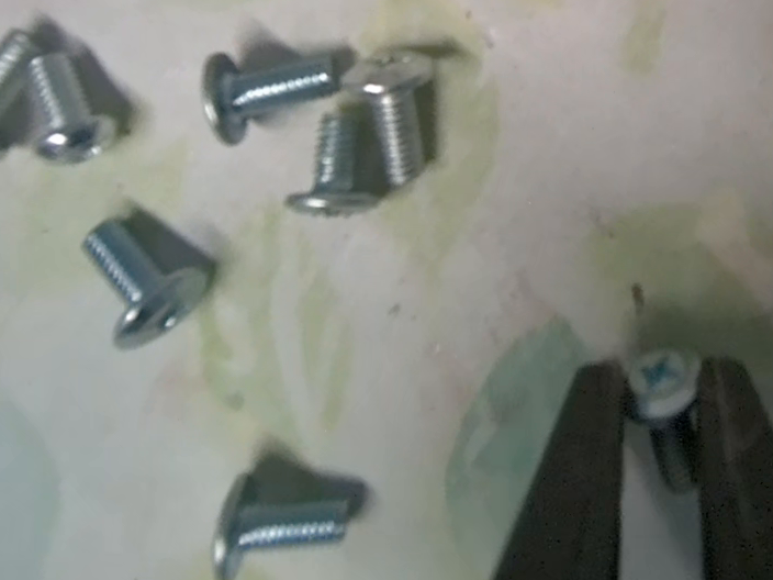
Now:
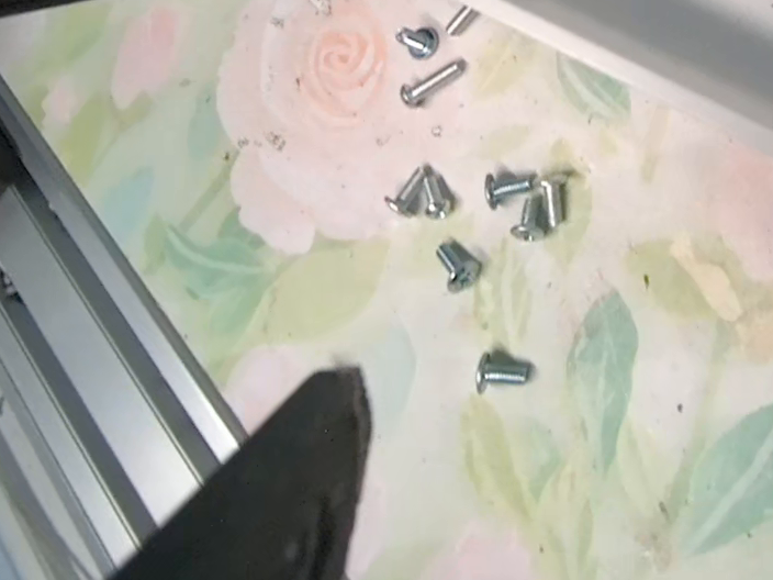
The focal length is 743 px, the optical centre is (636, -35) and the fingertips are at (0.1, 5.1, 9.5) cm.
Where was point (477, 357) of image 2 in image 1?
[221, 473]
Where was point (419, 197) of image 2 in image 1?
[22, 113]
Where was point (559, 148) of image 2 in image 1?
out of view
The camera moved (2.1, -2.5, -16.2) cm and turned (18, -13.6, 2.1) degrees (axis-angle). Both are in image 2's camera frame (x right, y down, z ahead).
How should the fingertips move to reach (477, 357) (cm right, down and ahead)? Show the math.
Same point in image 1: (221, 473)
Lens distortion: small
Without the rotation = (221, 473) rotated by (-18, 13.6, -2.1) degrees = (364, 845)
Disparity in y = 845 - 357 = 488 px
Pixels from centre = 845 - (-35) = 880 px
Depth = (focal length * move down - pixels from centre * move ahead) / disparity = (743 * (-2.5) - 880 * (-16.2)) / 488 = (-1857.5 - (-14256)) / 488 = 12398.5 / 488 = 25.4 cm
Right of the camera: about -5.5 cm
Down from the camera: about 12.5 cm
Offset = (right, down, depth) - fingertips = (-5.5, 12.5, 25.4) - (0.1, 5.1, 9.5) = (-5.6, 7.4, 15.9) cm
Is that point where the fingertips would close? no
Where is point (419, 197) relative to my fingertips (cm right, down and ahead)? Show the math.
Same point in image 1: (22, 113)
Lens distortion: small
Without the rotation = (22, 113) rotated by (-18, 13.6, -2.1) degrees = (235, 356)
Disparity in x = 235 - 419 = -184 px
Pixels from centre = 235 - 636 = -401 px
Depth = (focal length * move right - pixels from centre * move ahead) / disparity = (743 * 2.1 - (-401) * (-16.2)) / (-184) = (1560.3 - 6496.2) / (-184) = -4935.9 / (-184) = 26.8 cm
Right of the camera: about -7.8 cm
Down from the camera: about 7.8 cm
Offset = (right, down, depth) - fingertips = (-7.8, 7.8, 26.8) - (0.1, 5.1, 9.5) = (-7.9, 2.7, 17.3) cm
Is that point where the fingertips would close? no
